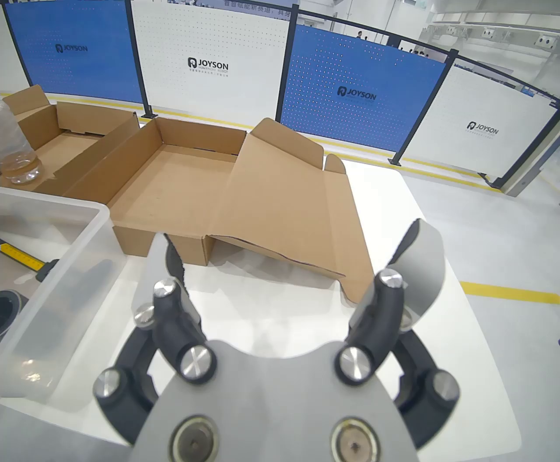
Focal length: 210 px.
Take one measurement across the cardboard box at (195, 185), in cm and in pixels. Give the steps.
Physical size ~ 48.4 cm
Edge pixels: (97, 164), (359, 220)
Apparent size = sqrt((359 - 97)**2 + (220 - 164)**2) = 268 px
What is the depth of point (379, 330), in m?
0.066
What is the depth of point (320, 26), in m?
1.805
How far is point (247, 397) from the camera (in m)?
0.052
